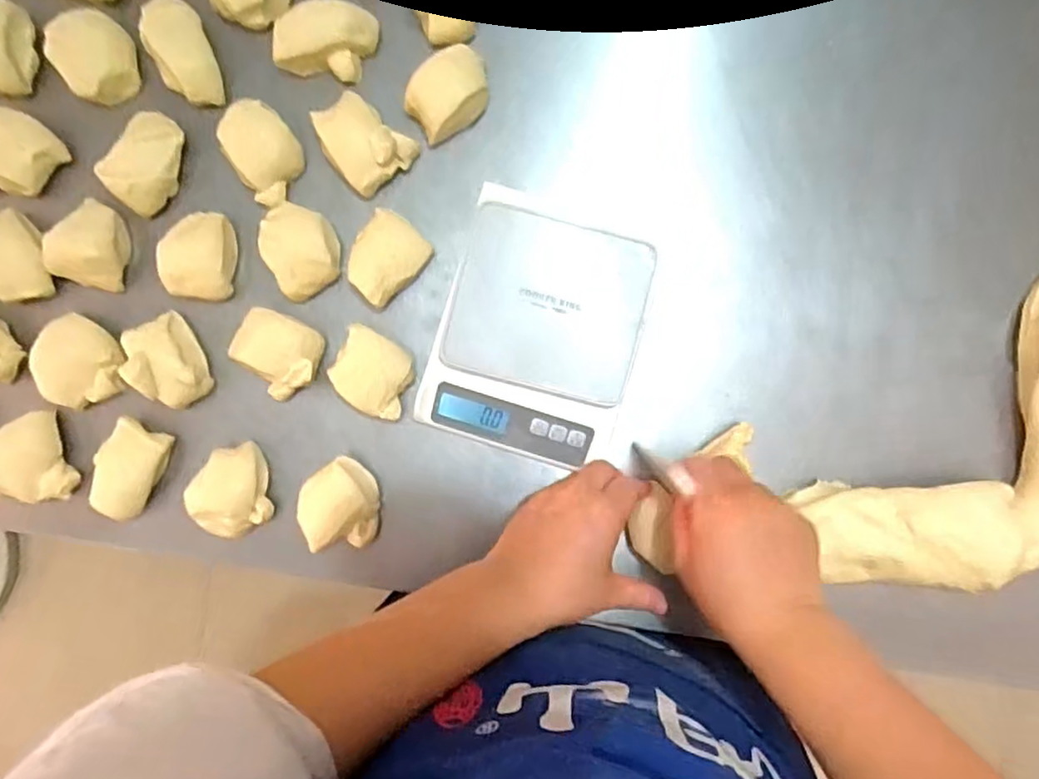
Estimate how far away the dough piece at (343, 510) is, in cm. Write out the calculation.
Opposite edges: (336, 457), (335, 543)
Actual size ≈ 6.6 cm
Size in the image = √((336 - 335)² + (543 - 457)²) = 86 px
Focal length ≈ 660 px
Depth = focal length · actual size / size in the image = 660 · 6.6 / 86 = 50.7 cm
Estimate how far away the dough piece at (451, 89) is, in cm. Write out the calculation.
Opposite edges: (406, 112), (483, 60)
Actual size ≈ 7.1 cm
Size in the image = √((483 - 406)² + (112 - 60)²) = 93 px
Depth = focal length · actual size / size in the image = 660 · 7.1 / 93 = 50.4 cm
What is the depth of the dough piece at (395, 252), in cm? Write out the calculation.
Opposite edges: (352, 286), (413, 225)
Actual size ≈ 6.5 cm
Size in the image = √((413 - 352)² + (286 - 225)²) = 86 px
Depth = focal length · actual size / size in the image = 660 · 6.5 / 86 = 49.9 cm
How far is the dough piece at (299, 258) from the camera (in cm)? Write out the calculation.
Opposite edges: (273, 207), (323, 290)
Actual size ≈ 7.3 cm
Size in the image = √((323 - 273)² + (290 - 207)²) = 97 px
Depth = focal length · actual size / size in the image = 660 · 7.3 / 97 = 49.7 cm
